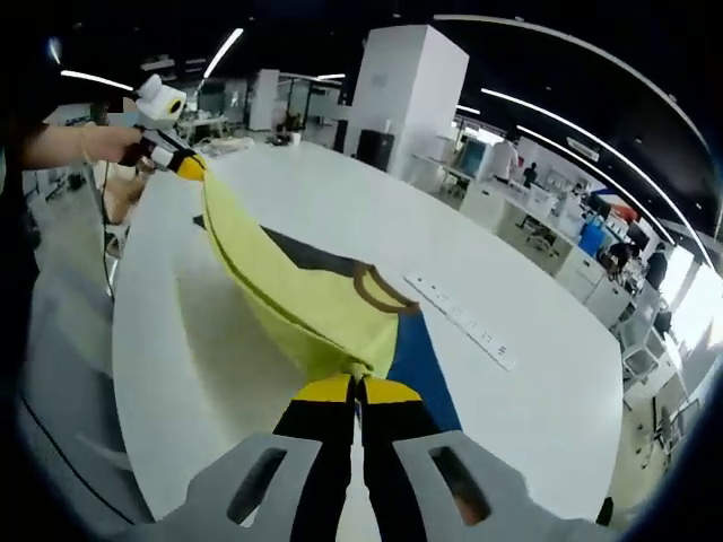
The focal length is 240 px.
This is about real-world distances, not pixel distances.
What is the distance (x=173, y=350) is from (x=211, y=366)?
0.070m

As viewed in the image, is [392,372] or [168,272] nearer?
[392,372]

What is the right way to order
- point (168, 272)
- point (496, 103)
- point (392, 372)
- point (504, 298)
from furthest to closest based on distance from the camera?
point (496, 103) > point (504, 298) > point (168, 272) > point (392, 372)

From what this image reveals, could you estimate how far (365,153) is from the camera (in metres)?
2.601

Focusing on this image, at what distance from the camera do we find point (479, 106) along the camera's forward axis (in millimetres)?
4241

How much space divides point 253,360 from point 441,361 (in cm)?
27.9

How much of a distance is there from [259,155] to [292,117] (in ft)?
18.677

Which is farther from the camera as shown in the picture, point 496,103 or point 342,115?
point 496,103

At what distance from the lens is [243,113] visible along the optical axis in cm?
482.1

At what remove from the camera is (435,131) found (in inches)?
103.66

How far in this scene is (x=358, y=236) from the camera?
60.3 centimetres

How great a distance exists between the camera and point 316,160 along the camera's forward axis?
1184 mm

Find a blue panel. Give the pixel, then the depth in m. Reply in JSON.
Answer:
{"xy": [416, 367], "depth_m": 0.327}

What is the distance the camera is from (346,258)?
1.661 feet

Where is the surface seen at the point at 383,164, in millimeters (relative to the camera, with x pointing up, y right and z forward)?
(1289, 324, 2642)

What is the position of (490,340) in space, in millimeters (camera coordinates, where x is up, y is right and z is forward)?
(-131, 259, 396)

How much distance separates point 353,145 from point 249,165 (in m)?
2.483

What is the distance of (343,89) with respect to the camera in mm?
2863
